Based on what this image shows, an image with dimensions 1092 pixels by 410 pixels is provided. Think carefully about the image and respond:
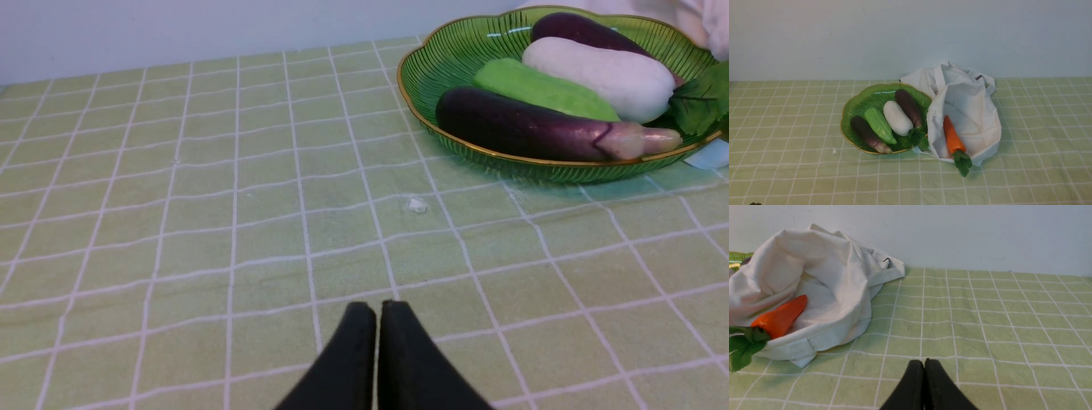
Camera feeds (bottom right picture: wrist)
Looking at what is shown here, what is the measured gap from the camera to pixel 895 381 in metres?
0.303

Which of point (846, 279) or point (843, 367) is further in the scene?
point (846, 279)

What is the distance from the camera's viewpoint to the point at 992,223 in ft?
1.654

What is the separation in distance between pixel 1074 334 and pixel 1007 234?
0.231 meters

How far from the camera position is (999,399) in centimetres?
29.0

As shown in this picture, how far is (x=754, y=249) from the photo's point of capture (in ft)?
1.872

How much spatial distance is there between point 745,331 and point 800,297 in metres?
0.146

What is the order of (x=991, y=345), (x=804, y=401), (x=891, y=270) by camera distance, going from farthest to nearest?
(x=891, y=270)
(x=991, y=345)
(x=804, y=401)

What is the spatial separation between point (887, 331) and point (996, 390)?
167 millimetres

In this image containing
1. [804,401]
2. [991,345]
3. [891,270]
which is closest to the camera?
[804,401]

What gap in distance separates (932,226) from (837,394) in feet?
1.214

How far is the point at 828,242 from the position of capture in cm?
41.0

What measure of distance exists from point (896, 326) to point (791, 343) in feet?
0.492

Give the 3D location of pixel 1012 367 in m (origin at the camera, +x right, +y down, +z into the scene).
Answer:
(0.131, 0.074, 0.331)

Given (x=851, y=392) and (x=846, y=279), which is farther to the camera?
(x=846, y=279)

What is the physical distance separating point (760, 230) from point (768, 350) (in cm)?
36.2

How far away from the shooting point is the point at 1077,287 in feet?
1.718

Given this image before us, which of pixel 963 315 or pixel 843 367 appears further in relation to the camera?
pixel 963 315

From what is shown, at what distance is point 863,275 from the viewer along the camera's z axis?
0.403 metres

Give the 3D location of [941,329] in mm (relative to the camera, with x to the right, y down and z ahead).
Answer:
(46, 30, 388)

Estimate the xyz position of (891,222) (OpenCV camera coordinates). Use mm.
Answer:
(-39, -175, 516)

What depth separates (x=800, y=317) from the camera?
39.3cm

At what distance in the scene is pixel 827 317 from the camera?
395 millimetres
